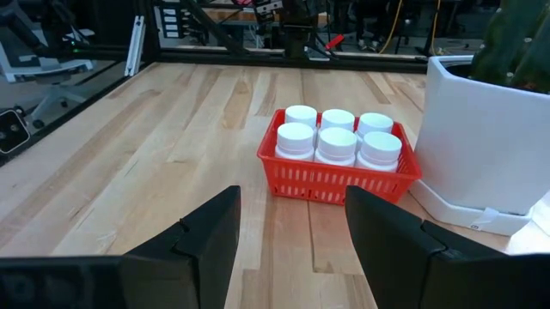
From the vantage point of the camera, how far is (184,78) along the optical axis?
0.605 m

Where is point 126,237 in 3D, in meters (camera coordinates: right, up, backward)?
(-0.133, -0.075, -0.251)

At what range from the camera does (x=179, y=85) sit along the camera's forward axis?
0.569 m

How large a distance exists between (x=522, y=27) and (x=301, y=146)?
0.630ft

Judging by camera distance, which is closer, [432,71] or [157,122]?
[432,71]

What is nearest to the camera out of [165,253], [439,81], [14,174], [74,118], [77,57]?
[165,253]

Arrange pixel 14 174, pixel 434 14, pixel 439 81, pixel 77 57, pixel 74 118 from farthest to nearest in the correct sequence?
pixel 434 14 > pixel 77 57 > pixel 74 118 > pixel 14 174 > pixel 439 81

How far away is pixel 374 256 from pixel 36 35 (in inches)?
36.38

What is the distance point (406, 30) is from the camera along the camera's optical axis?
12.141 feet

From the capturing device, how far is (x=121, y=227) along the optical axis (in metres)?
0.260

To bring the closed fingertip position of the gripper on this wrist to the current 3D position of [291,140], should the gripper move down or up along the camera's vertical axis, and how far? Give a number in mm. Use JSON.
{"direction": "up", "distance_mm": 31}

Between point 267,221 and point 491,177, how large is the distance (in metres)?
0.203

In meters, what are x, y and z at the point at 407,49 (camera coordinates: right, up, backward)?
(1.800, 1.414, -3.757)

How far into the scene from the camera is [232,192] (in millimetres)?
98

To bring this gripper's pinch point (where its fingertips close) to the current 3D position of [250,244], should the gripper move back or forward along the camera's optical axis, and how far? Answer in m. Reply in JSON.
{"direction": "forward", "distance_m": 0.140}

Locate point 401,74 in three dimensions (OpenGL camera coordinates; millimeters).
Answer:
(312, 196, -684)

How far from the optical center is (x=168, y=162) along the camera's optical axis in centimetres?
34.8

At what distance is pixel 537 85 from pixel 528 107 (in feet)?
0.148

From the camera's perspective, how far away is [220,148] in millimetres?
379

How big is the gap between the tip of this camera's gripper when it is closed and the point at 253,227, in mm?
167

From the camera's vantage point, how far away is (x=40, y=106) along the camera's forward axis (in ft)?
7.046

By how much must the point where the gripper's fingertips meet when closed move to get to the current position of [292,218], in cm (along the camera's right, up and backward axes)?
(0.7, -4.5, -16.9)

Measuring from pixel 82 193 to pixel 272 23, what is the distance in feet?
1.757

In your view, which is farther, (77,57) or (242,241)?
(77,57)

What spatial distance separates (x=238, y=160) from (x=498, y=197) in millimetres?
271

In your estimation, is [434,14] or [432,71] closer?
[432,71]

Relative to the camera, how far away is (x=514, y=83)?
227 mm
